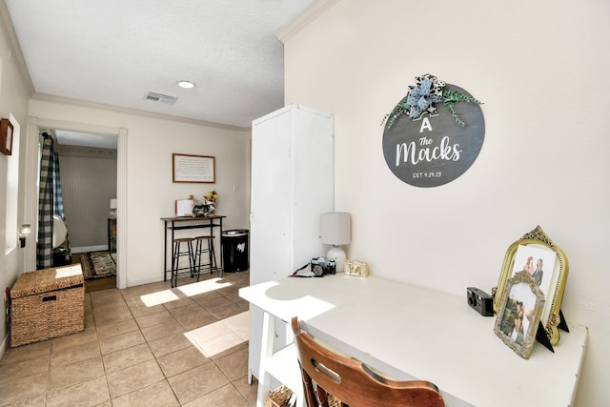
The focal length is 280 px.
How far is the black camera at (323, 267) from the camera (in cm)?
160.9
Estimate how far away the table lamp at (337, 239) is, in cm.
166.3
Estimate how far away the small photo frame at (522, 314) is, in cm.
82.1
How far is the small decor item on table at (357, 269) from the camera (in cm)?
161.0
